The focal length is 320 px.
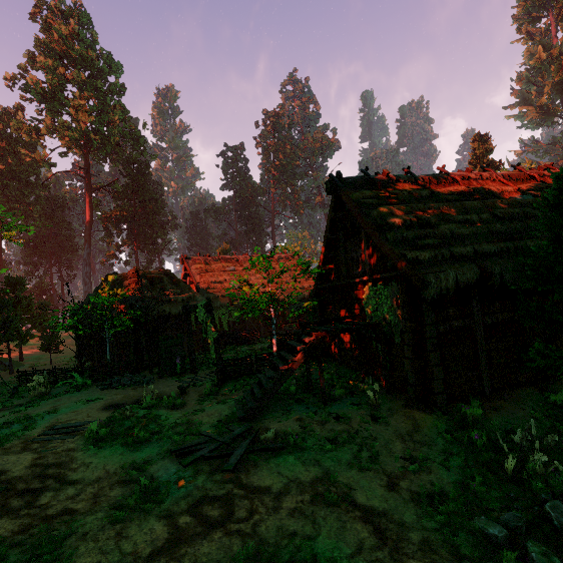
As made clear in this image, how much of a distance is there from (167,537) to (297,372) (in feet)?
31.1

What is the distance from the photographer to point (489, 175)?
1400cm

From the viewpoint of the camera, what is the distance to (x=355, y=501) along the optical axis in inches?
227

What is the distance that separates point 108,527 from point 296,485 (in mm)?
3306

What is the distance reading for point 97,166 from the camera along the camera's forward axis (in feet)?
239

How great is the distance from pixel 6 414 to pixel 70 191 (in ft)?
217

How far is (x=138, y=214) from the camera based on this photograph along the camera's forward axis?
2229 inches

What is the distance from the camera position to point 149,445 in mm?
8336

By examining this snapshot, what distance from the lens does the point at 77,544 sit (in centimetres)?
501

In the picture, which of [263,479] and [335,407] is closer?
[263,479]

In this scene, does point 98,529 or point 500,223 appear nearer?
point 98,529

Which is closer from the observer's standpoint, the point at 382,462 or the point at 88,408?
the point at 382,462

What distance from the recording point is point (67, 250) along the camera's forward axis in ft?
192

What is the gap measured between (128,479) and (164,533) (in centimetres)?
233

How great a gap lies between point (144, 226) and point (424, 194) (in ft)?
183

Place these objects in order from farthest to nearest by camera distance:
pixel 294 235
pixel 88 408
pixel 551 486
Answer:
pixel 294 235 → pixel 88 408 → pixel 551 486

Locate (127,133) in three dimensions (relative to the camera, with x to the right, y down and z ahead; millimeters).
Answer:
(-25041, -24075, 52724)

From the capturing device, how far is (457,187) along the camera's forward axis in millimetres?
12921

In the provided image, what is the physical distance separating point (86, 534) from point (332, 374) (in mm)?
8673

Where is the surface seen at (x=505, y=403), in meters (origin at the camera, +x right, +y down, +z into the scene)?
(6.05, 3.29, 8.59)

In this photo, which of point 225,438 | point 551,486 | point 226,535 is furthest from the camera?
point 225,438

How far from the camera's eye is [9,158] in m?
49.4

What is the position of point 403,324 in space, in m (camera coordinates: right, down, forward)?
(3.46, 1.21, 9.09)
